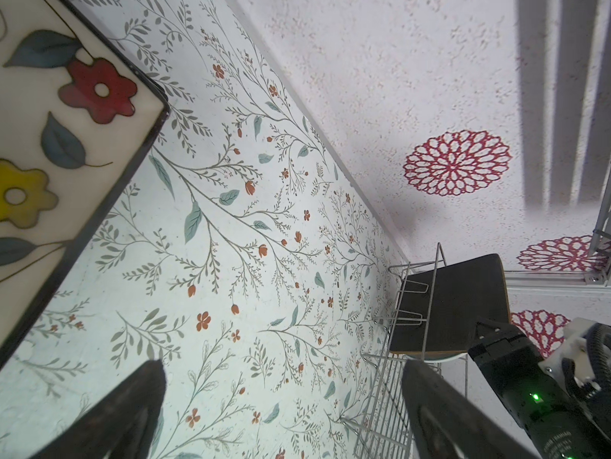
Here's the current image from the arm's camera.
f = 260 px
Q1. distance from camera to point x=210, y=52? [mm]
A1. 281 millimeters

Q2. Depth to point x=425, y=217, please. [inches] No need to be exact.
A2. 26 inches

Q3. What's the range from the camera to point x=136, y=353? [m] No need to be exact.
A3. 0.20 meters

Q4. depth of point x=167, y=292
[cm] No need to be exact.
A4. 22 centimeters

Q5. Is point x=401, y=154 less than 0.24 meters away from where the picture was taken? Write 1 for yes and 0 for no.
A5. 0

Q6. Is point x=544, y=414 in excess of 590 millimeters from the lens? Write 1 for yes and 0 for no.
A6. 0

